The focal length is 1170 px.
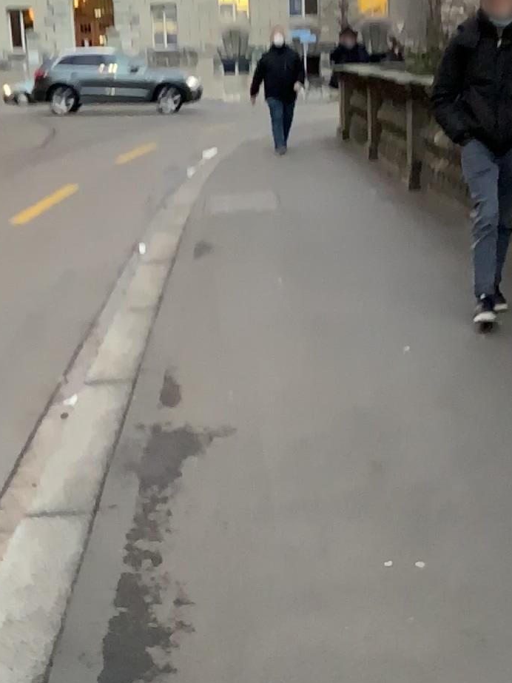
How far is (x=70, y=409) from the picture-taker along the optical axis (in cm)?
496

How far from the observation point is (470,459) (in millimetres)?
4025

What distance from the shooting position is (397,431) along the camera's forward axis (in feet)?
14.1

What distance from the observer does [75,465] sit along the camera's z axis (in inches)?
170

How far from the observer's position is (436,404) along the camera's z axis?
4.55 m

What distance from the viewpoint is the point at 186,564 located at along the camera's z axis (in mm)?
3420

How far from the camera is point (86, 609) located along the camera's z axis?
3.21 meters

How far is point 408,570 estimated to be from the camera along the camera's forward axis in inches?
130

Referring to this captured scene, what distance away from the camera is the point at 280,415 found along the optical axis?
4548 millimetres
